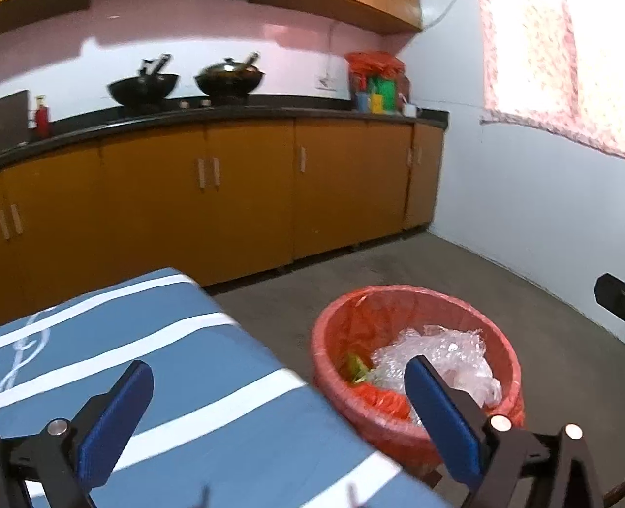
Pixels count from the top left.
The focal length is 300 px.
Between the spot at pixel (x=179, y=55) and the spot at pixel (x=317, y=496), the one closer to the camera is the spot at pixel (x=317, y=496).
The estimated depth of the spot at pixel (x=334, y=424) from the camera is 25 cm.
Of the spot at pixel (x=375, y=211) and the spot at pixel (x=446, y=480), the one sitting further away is the spot at pixel (x=375, y=211).
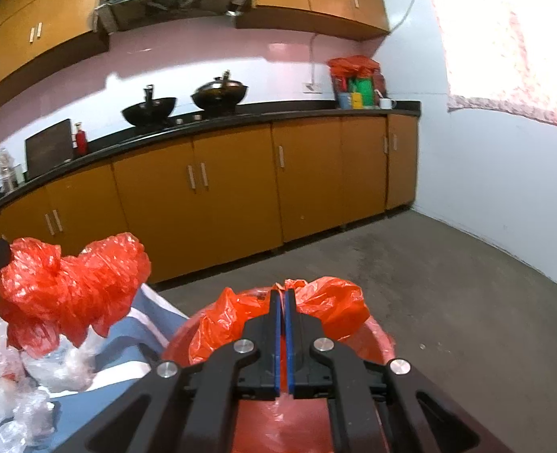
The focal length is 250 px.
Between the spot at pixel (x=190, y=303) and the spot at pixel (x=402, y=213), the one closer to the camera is the spot at pixel (x=190, y=303).
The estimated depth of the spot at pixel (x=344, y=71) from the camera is 154 cm.
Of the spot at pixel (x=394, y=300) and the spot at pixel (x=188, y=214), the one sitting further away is the spot at pixel (x=188, y=214).
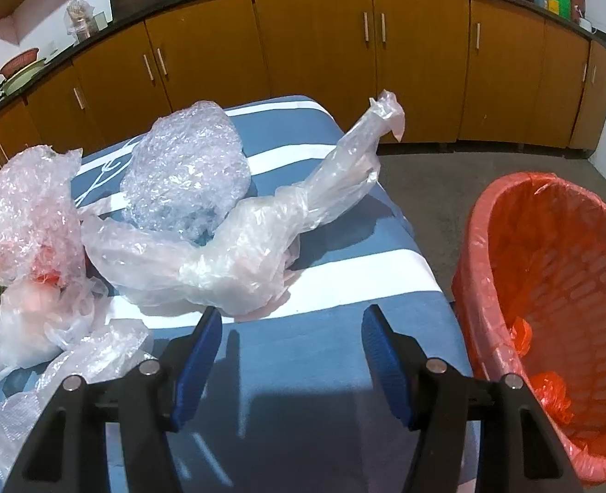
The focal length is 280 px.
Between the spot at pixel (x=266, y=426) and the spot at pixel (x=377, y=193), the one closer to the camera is the spot at pixel (x=266, y=426).
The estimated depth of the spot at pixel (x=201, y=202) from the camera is 18 cm.
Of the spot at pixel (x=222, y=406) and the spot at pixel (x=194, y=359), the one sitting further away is the spot at pixel (x=222, y=406).
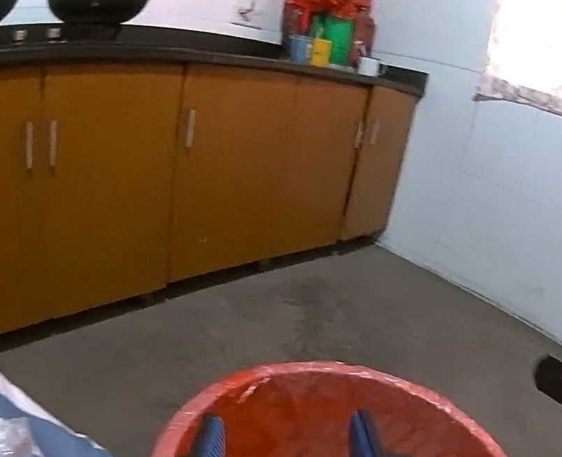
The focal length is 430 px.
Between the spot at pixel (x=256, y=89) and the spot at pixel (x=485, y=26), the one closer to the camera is the spot at pixel (x=256, y=89).
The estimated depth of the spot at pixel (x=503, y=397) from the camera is 110 cm.
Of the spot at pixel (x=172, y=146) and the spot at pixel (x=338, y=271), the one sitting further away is the spot at pixel (x=338, y=271).
